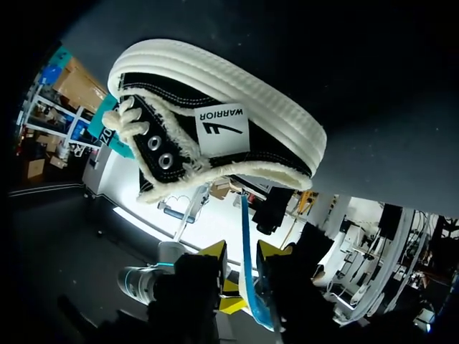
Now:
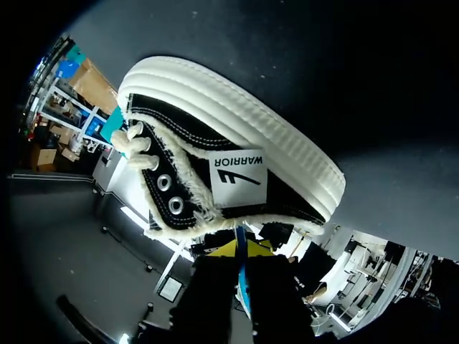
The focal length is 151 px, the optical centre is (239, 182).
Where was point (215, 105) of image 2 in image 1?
[199, 71]
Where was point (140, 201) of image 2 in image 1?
[131, 199]
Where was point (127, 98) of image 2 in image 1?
[119, 78]
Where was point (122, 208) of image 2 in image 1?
[114, 209]
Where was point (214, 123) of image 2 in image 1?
[198, 85]
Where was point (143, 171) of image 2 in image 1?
[134, 137]
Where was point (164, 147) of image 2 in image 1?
[154, 112]
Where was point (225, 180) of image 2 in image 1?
[210, 132]
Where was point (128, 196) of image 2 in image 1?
[119, 195]
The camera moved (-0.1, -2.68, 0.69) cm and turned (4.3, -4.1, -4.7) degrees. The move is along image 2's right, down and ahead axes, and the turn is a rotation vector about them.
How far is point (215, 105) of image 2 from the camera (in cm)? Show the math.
In image 1: (199, 71)
Lens distortion: too large to triangulate
Depth: about 8.5 cm
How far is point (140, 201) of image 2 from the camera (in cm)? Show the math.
In image 1: (131, 199)
Lens distortion: too large to triangulate
Depth: about 279.6 cm
